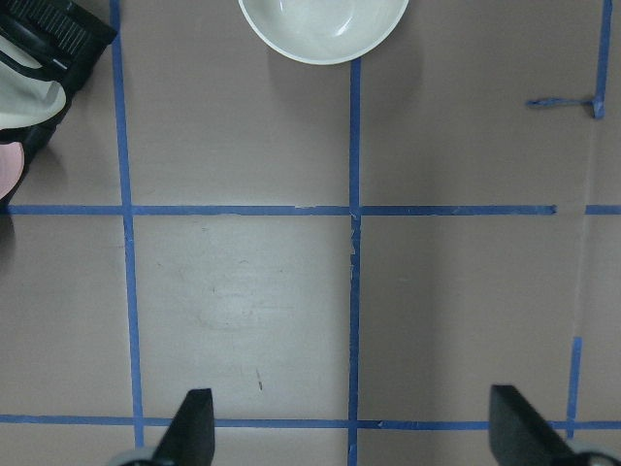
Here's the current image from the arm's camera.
the surface at <407, 204> depth value = 18.3 inches
Euclidean the surface at <523, 110>–the surface at <373, 61> = 6.2 inches
lens-to-surface at <465, 416> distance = 19.6 inches
3D dist the surface at <265, 87> to the surface at <465, 416> = 16.2 inches
the surface at <265, 87> observed depth = 17.8 inches
the surface at <437, 218> z-depth = 18.4 inches
